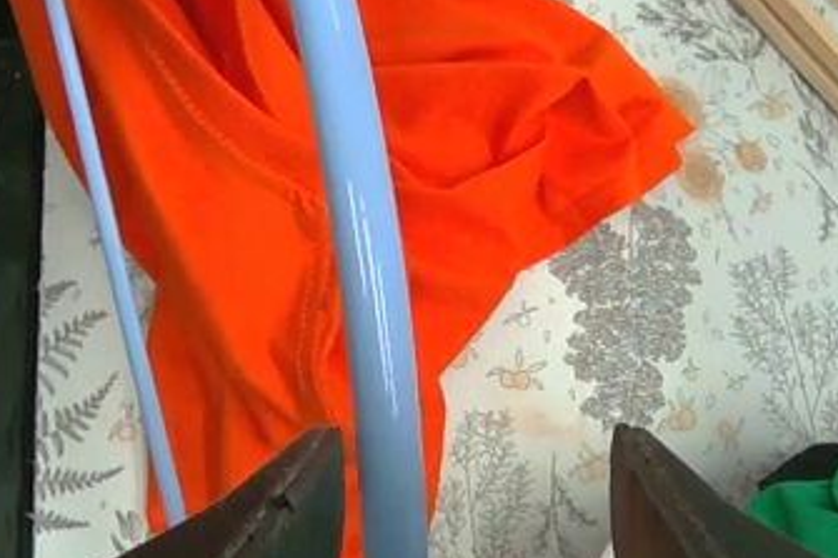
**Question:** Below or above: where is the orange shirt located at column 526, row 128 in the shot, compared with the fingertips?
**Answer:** above

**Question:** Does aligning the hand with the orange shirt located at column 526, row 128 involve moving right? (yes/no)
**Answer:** yes

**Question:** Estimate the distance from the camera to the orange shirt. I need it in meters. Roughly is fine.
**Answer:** 0.51 meters

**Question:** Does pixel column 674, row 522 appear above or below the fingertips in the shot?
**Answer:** below

